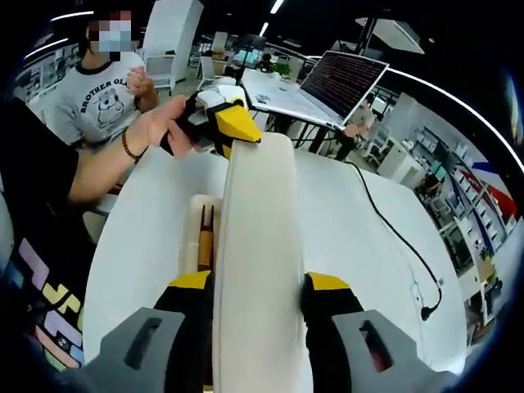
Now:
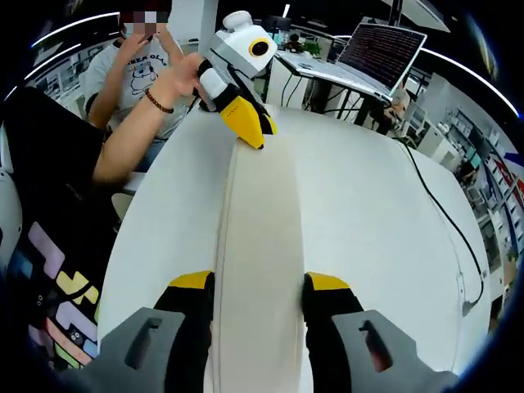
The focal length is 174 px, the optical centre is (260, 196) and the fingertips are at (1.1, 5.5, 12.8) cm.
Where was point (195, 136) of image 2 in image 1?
[163, 164]
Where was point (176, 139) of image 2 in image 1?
[146, 165]
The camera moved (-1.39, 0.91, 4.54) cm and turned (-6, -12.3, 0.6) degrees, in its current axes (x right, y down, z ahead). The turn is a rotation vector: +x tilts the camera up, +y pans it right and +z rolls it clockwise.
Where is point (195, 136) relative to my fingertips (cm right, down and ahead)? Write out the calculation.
Match in image 1: (163, 164)
Lens distortion: too large to triangulate
Depth ≈ 26.0 cm
Right of the camera ≈ -10.7 cm
Down from the camera ≈ -9.9 cm
Offset = (right, down, depth) − fingertips = (-10.7, -9.9, 26.0) − (1.1, 5.5, 12.8) = (-11.8, -15.4, 13.2) cm
Between the fingers? no
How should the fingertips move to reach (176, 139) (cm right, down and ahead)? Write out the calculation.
Match in image 1: (146, 165)
Lens distortion: too large to triangulate
Depth ≈ 25.0 cm
Right of the camera ≈ -13.7 cm
Down from the camera ≈ -9.3 cm
Offset = (right, down, depth) − fingertips = (-13.7, -9.3, 25.0) − (1.1, 5.5, 12.8) = (-14.8, -14.8, 12.2) cm
Between the fingers? no
